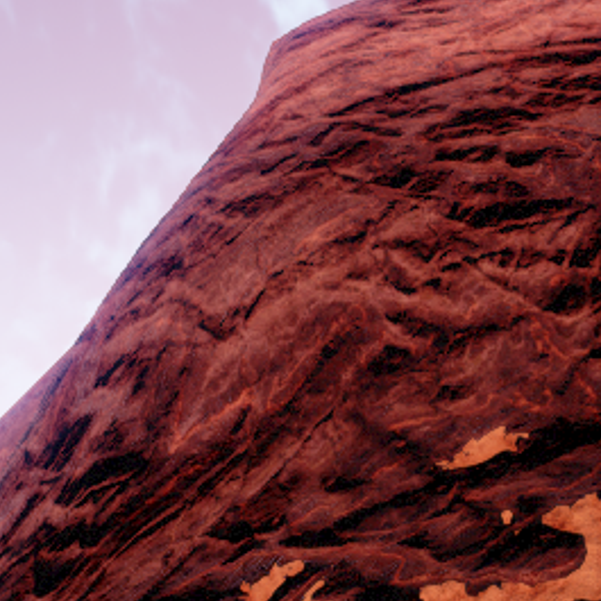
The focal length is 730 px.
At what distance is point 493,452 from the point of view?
3033 mm

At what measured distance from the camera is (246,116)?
883 centimetres

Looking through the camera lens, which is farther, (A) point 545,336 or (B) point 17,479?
(B) point 17,479

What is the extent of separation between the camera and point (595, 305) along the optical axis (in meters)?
3.44

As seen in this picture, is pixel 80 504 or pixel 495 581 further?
pixel 80 504

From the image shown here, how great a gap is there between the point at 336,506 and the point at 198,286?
2813 mm

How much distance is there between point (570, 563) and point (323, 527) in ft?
4.17

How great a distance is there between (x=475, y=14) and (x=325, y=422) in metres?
5.84

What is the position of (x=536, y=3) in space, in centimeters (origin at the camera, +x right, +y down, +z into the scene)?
(262, -335, 748)

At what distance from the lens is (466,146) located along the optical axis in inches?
206

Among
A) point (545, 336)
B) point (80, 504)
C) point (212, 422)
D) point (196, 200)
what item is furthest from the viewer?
point (196, 200)

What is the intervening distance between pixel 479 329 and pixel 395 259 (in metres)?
0.98

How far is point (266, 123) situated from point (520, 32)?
2.92m

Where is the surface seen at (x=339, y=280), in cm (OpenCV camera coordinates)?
(27, -15, 483)

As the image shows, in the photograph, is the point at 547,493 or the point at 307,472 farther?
the point at 307,472

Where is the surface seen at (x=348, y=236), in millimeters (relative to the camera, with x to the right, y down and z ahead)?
(337, -447, 5062)

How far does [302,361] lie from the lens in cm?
456

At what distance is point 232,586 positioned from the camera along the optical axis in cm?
324

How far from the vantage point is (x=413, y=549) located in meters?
2.75

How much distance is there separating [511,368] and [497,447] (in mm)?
524

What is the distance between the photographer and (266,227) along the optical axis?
19.1 feet

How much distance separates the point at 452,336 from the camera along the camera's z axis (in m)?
3.91

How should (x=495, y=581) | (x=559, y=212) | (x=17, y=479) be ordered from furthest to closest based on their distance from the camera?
(x=17, y=479)
(x=559, y=212)
(x=495, y=581)
